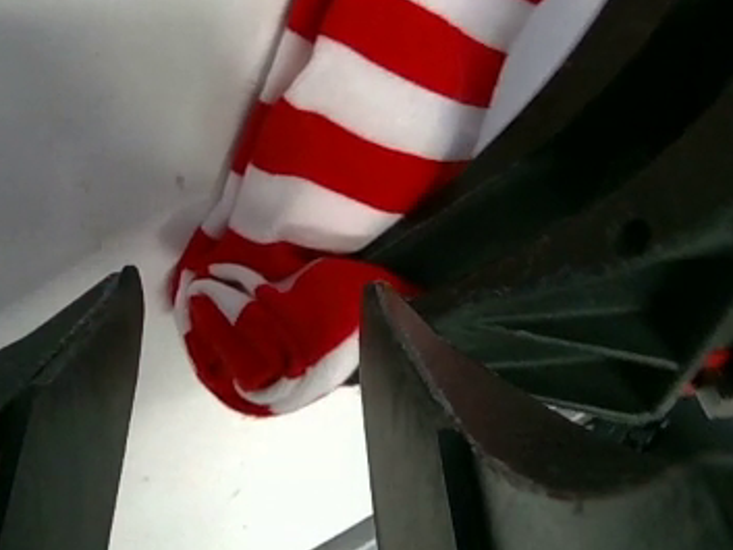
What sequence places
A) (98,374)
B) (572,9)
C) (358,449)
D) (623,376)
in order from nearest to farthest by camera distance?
(98,374)
(623,376)
(572,9)
(358,449)

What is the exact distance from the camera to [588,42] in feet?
0.60

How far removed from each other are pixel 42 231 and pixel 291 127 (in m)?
0.06

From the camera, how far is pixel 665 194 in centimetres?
15.9

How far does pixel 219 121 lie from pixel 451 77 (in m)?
0.05

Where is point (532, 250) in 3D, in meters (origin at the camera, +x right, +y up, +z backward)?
(0.035, 0.006, -0.180)

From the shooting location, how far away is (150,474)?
214 mm

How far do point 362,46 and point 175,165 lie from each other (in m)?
0.05

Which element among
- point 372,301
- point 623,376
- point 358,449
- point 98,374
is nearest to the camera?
point 98,374

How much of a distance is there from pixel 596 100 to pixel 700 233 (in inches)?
1.60

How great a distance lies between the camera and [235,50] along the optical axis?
6.15 inches

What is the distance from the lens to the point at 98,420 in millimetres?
113

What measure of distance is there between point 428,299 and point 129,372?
7.8cm

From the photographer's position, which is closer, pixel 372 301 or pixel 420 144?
pixel 372 301

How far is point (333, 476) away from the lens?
292mm

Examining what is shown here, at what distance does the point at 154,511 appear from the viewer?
225 millimetres

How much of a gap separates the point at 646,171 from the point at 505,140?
41mm

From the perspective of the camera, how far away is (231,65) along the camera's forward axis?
157mm

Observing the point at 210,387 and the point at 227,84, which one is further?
the point at 210,387

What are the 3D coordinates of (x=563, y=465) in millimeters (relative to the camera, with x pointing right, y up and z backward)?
(17, -16, -73)

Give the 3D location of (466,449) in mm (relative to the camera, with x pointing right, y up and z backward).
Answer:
(9, -16, -77)

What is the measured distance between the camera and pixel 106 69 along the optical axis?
13.7cm

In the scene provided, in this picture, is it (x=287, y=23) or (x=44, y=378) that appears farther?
(x=287, y=23)
